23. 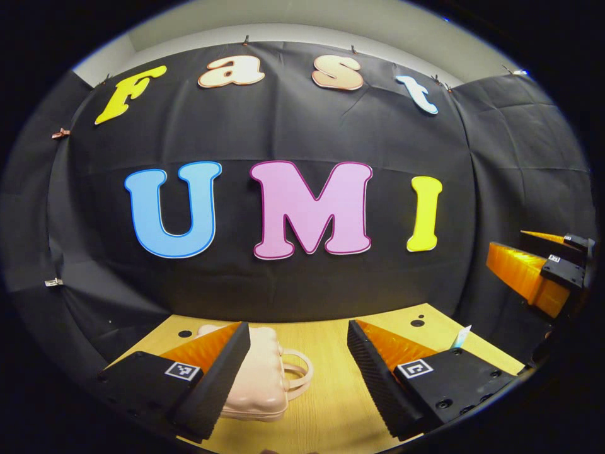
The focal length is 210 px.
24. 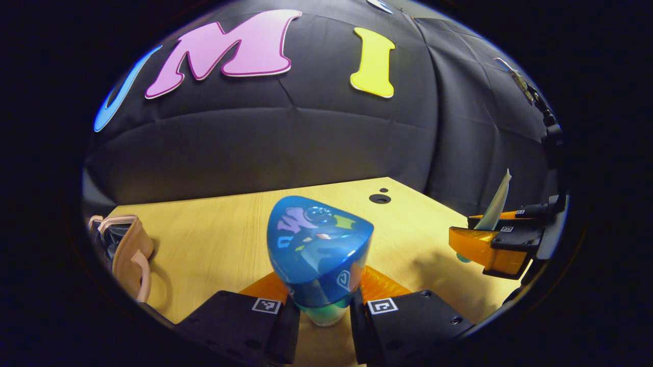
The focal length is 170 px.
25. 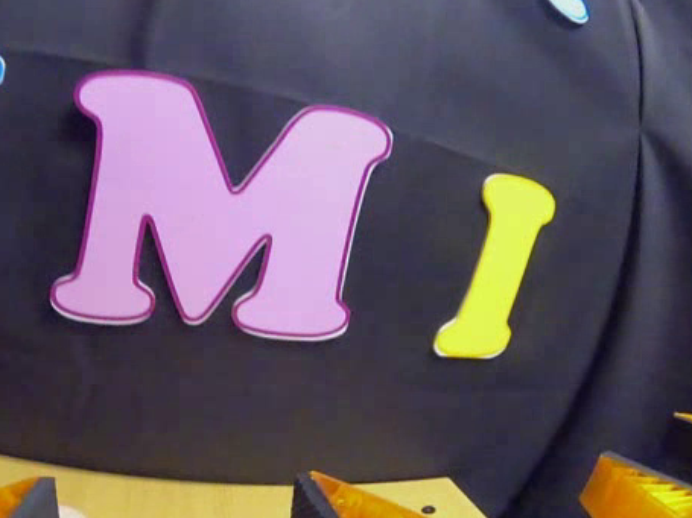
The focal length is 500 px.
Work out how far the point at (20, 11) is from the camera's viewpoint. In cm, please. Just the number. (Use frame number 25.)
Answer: 37.3
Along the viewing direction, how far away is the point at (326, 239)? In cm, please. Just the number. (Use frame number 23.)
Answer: 60.0
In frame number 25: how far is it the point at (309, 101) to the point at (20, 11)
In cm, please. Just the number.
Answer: 35.2
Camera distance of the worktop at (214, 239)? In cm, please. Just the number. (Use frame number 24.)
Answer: 22.5
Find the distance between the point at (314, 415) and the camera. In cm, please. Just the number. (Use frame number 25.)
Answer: 67.8
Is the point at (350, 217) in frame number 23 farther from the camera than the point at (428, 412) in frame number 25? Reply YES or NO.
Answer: NO
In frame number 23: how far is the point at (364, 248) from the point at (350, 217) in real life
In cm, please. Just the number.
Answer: 11.7
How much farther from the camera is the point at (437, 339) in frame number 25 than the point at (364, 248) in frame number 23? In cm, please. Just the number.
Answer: 10.4
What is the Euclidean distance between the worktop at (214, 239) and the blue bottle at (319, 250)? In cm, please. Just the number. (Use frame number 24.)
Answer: 26.5
